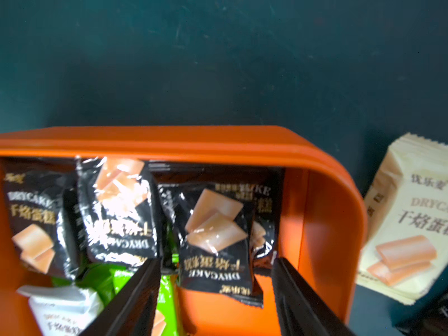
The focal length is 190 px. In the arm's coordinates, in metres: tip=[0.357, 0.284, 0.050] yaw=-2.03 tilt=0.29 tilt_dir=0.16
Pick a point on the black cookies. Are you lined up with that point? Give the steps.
Black cookies: pixel (216, 233)
Where the gripper would land: (218, 270)
Gap right in the image ≈ -0.001 m
Gap up in the image ≈ 0.022 m
Image right, in the arm's axes = (cos(yaw), sin(yaw)) = (cos(-2.03), sin(-2.03)) = (-0.443, -0.896)
Image up, in the arm's axes = (-sin(yaw), cos(yaw)) = (0.896, -0.443)
Move = gap right × image right + gap up × image up = -0.001 × (-0.443, -0.896) + 0.022 × (0.896, -0.443) = (0.020, -0.009) m
Target = tip + move = (0.357, 0.284) + (0.020, -0.009) = (0.377, 0.275) m
Distance to move = √(0.020² + (-0.009)²) = 0.022 m
Lined up (within 0.02 m)? 0.022 ≥ 0.02, so no
